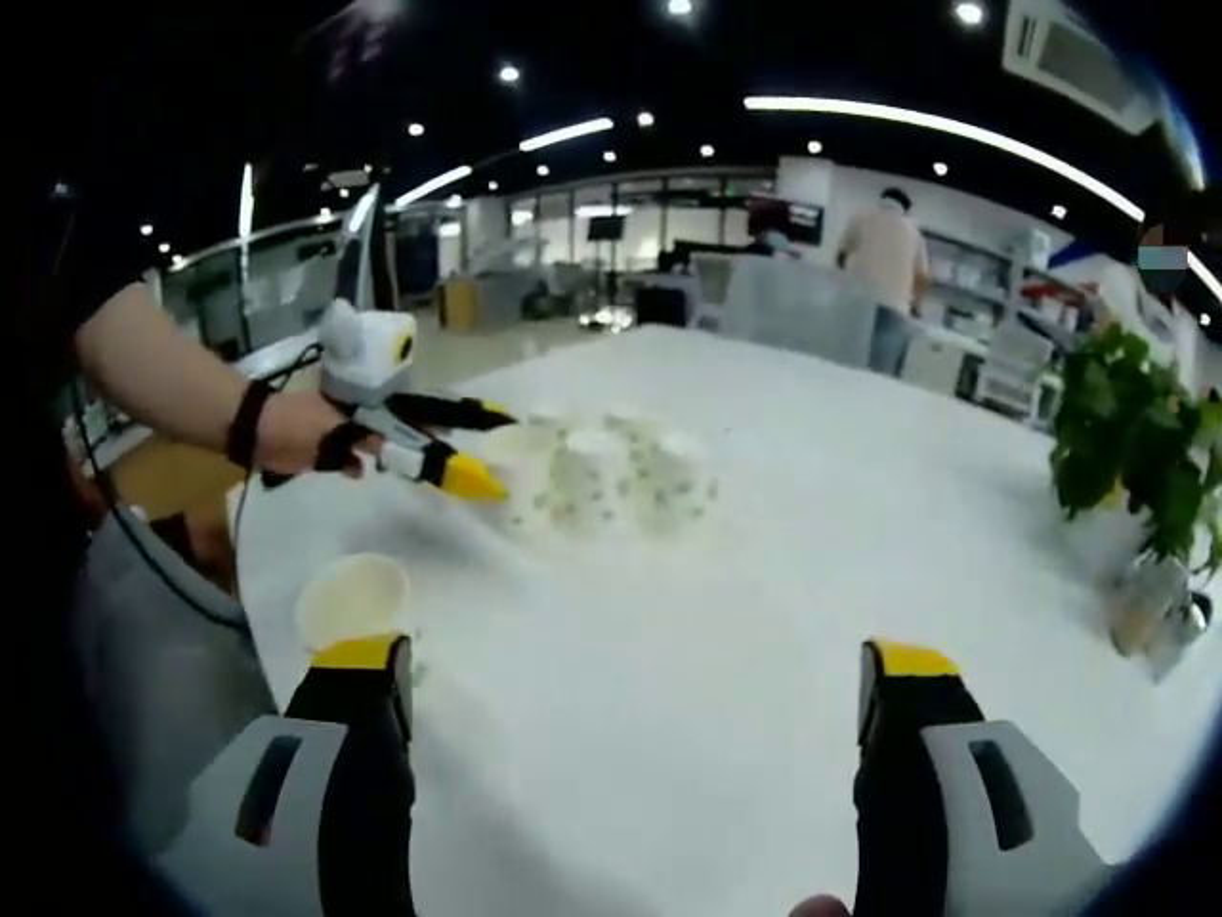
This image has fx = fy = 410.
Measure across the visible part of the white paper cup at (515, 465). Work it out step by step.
True size ≈ 9.9 cm
Opposite edges: (509, 533), (520, 425)
Size in the image = √((520 − 509)² + (533 − 425)²) = 109 px
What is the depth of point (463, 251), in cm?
489.5
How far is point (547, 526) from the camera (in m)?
0.36
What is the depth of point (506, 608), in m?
0.28
